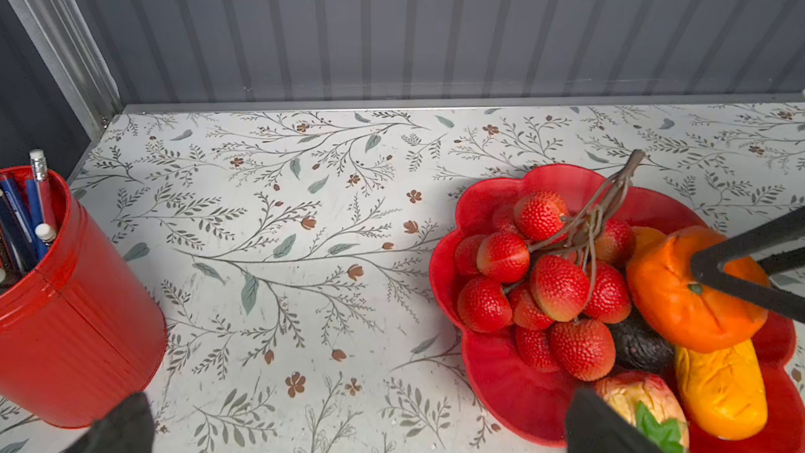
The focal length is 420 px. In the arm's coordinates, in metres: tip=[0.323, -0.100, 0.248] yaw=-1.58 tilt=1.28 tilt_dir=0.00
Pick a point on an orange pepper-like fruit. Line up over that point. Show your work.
Orange pepper-like fruit: at (701, 319)
Spot straight below the gripper: below the picture
Error right in the picture ≈ 0.208 m
Error up in the picture ≈ 0.094 m
Picture right, in the arm's axes = (cos(yaw), sin(yaw)) = (cos(-1.58), sin(-1.58)) = (-0.009, -1.000)
Picture up, in the arm's axes = (-sin(yaw), cos(yaw)) = (1.000, -0.009)
Move = error right · picture right + error up · picture up = 0.208 · (-0.009, -1.000) + 0.094 · (1.000, -0.009) = (0.092, -0.209) m
Target = tip + move = (0.323, -0.100) + (0.092, -0.209) = (0.415, -0.309) m
Length of the move = √(0.092² + (-0.209)²) = 0.228 m
Already lined up (within 0.02 m)? 0.228 ≥ 0.02, so no
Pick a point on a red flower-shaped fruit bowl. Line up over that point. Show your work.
Red flower-shaped fruit bowl: at (528, 398)
Spot straight below the gripper: below the picture
Error right in the picture ≈ 0.119 m
Error up in the picture ≈ 0.081 m
Picture right, in the arm's axes = (cos(yaw), sin(yaw)) = (cos(-1.58), sin(-1.58)) = (-0.009, -1.000)
Picture up, in the arm's axes = (-sin(yaw), cos(yaw)) = (1.000, -0.009)
Move = error right · picture right + error up · picture up = 0.119 · (-0.009, -1.000) + 0.081 · (1.000, -0.009) = (0.080, -0.120) m
Target = tip + move = (0.323, -0.100) + (0.080, -0.120) = (0.403, -0.220) m
Length of the move = √(0.080² + (-0.120)²) = 0.144 m
Already lined up (within 0.02 m)? 0.144 ≥ 0.02, so no
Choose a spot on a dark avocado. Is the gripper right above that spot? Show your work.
Dark avocado: at (643, 349)
Spot straight below the gripper: below the picture
Error right in the picture ≈ 0.199 m
Error up in the picture ≈ 0.100 m
Picture right, in the arm's axes = (cos(yaw), sin(yaw)) = (cos(-1.58), sin(-1.58)) = (-0.009, -1.000)
Picture up, in the arm's axes = (-sin(yaw), cos(yaw)) = (1.000, -0.009)
Move = error right · picture right + error up · picture up = 0.199 · (-0.009, -1.000) + 0.100 · (1.000, -0.009) = (0.098, -0.200) m
Target = tip + move = (0.323, -0.100) + (0.098, -0.200) = (0.421, -0.300) m
Length of the move = √(0.098² + (-0.200)²) = 0.223 m
Lined up (within 0.02 m)? 0.223 ≥ 0.02, so no
